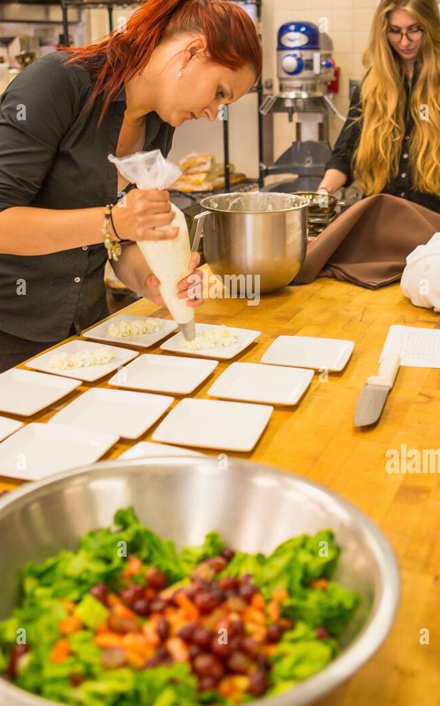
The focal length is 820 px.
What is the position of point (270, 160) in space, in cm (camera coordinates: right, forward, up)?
(35, 561, 132)

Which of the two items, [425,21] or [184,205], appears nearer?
[425,21]

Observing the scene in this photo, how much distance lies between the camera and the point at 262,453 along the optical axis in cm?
135

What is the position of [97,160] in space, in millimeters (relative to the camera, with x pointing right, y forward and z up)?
(-270, 1791, 421)

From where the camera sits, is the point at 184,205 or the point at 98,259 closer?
the point at 98,259

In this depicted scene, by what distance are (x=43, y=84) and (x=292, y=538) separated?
1076 millimetres

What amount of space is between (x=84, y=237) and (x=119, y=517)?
0.75 m

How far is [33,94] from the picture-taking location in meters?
1.61

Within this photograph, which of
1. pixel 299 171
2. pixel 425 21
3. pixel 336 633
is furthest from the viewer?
pixel 299 171

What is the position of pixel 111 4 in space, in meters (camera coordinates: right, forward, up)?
(-0.66, 4.95, 2.13)

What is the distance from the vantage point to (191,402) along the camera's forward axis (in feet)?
4.94

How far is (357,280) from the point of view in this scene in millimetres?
2269

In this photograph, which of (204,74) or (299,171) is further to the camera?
(299,171)

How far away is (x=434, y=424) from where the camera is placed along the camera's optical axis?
145cm

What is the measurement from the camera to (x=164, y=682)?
2.45 ft

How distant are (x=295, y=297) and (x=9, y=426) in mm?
1006

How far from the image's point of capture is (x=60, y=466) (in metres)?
1.27

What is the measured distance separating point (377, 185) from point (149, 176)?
73.4 inches

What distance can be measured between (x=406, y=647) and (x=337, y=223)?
1.60 m

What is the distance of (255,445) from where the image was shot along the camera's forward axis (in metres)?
1.37

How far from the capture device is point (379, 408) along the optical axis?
1.45 m

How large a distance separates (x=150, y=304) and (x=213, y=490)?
113 centimetres

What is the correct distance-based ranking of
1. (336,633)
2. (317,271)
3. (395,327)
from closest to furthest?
1. (336,633)
2. (395,327)
3. (317,271)
